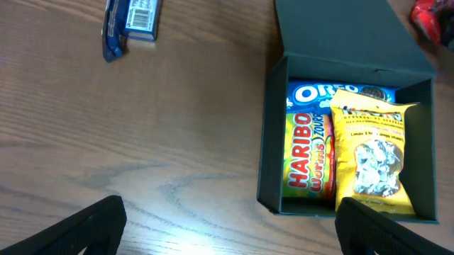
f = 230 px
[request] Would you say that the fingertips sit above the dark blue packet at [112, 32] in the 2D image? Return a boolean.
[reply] False.
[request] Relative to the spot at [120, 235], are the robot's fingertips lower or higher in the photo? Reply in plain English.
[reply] The robot's fingertips are higher in the photo.
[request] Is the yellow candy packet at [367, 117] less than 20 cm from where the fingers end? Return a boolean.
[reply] False
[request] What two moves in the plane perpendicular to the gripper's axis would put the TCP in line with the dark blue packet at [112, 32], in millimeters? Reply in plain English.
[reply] To line the gripper up with the dark blue packet at [112, 32] in its own frame, it should move 151 mm to the left and 53 mm up.
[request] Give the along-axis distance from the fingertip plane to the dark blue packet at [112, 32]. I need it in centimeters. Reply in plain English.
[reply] Along the tool axis, the dark blue packet at [112, 32] sits beyond the tool tip by 25.0 cm.
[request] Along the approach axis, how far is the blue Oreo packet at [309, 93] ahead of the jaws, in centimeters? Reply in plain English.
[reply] Only counting the approach direction, the blue Oreo packet at [309, 93] is forward of the fingertip plane by 22.0 cm.
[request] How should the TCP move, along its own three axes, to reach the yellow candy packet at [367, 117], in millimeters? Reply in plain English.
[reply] The TCP reaches the yellow candy packet at [367, 117] after a tool-frame translation of 181 mm to the right, 47 mm down and 203 mm forward.
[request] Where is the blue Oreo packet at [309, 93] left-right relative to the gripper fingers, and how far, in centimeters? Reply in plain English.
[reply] The left/right displacement of the blue Oreo packet at [309, 93] relative to the tool tip is 10.6 cm to the right.
